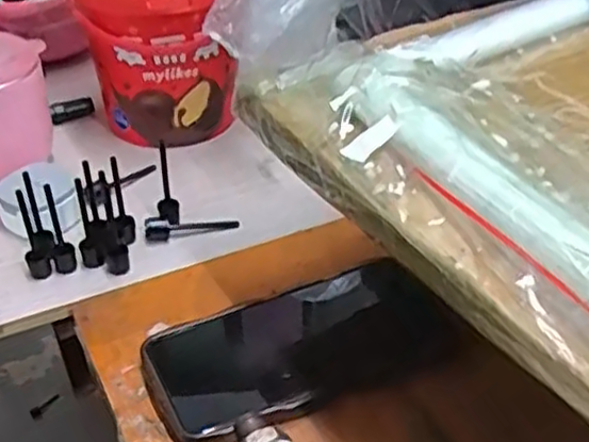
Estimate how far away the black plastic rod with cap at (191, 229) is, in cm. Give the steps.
Edge pixels: (144, 231), (240, 225)
Physical size ≈ 6.5 cm
Size in the image = sqrt((240 - 144)^2 + (231 - 225)^2) = 96 px
Focal length ≈ 740 px
Depth = focal length * physical size / size in the image = 740 * 6.5 / 96 = 50.1 cm
